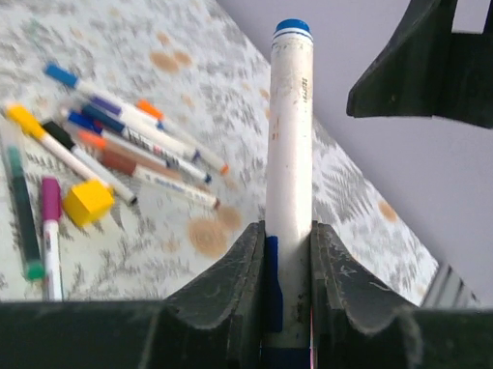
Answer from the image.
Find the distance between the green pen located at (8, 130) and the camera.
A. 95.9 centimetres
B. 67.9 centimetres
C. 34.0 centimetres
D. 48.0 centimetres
C
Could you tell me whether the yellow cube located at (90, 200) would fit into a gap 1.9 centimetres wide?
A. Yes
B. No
B
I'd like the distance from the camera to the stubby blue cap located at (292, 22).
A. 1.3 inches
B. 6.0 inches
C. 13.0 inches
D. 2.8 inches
B
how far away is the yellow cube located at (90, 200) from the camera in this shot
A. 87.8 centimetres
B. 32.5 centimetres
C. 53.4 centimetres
B
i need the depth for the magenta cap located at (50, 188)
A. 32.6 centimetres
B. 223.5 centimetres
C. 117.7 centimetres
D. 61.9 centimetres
A
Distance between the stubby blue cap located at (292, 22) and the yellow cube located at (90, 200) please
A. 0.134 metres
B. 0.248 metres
B
